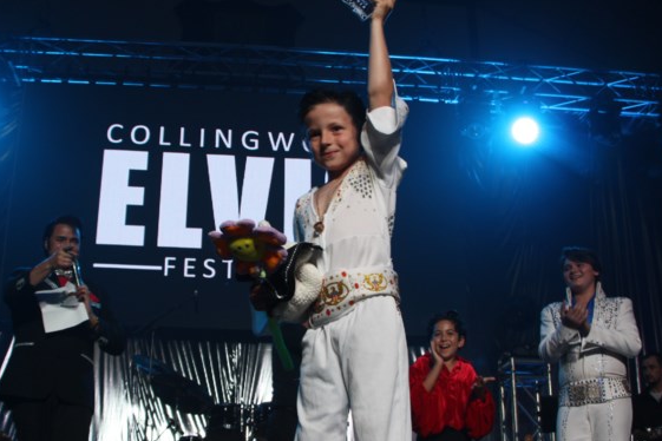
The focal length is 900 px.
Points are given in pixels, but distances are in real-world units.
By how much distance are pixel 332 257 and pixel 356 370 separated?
0.36 m

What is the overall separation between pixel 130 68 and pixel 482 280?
4.27 meters

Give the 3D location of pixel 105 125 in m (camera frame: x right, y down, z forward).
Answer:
(-2.24, -0.94, 8.91)

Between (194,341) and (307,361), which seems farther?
(194,341)

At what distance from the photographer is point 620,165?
9.93 m

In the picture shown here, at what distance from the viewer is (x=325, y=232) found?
278cm

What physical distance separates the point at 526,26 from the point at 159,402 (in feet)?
18.8

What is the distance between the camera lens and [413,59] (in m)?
8.98

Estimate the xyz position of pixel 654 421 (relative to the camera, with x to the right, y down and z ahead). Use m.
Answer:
(2.39, 1.49, 6.79)

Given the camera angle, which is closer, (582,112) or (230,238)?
(230,238)

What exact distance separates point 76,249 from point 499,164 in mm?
5980

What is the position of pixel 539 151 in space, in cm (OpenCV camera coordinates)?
(221, -73, 979)

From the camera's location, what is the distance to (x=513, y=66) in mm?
9125

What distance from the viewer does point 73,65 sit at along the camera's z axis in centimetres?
920

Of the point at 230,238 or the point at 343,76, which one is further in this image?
the point at 343,76

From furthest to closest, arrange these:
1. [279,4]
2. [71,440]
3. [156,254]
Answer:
[279,4] → [156,254] → [71,440]

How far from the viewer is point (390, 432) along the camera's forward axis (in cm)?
254

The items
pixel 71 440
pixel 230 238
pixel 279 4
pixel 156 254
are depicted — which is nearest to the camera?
pixel 230 238

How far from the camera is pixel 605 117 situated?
929 centimetres

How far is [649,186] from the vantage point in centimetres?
994

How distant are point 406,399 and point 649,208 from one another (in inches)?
312

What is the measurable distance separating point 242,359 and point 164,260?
47.1 inches

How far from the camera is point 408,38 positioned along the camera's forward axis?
10.2m
